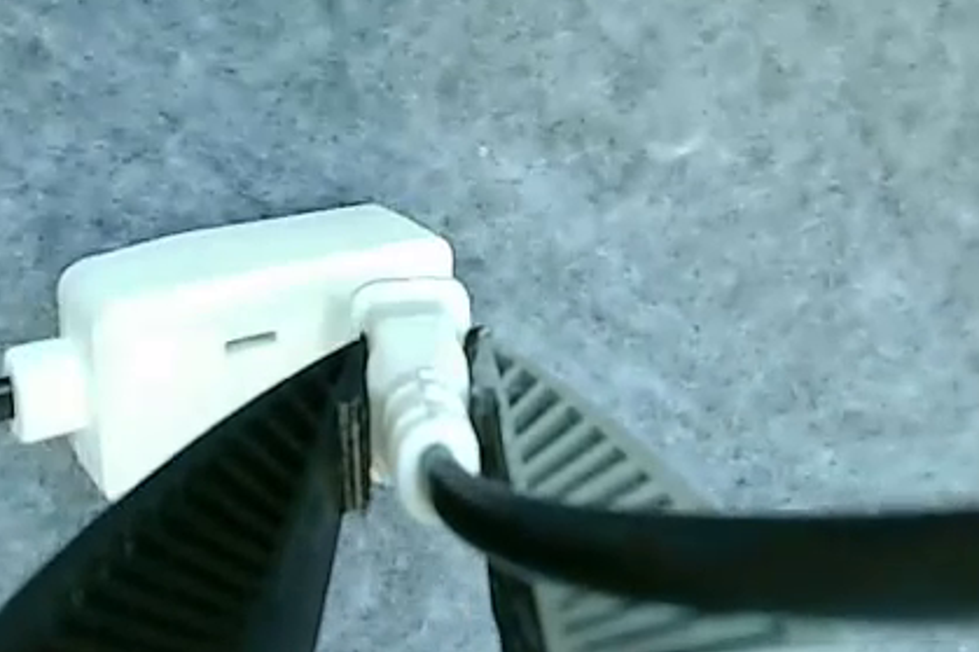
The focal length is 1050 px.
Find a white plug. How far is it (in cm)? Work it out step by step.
Pixel: (183, 328)
Opposite edges: (14, 420), (416, 227)
Span in pixels = √((416 - 14)² + (420 - 227)²) = 446 px
Physical span ≈ 5.8 cm
Depth = focal length × physical span / span in pixels = 1050 × 5.8 / 446 = 13.7 cm
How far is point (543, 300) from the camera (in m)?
0.164
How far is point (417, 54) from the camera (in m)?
0.148
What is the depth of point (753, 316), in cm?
17.0
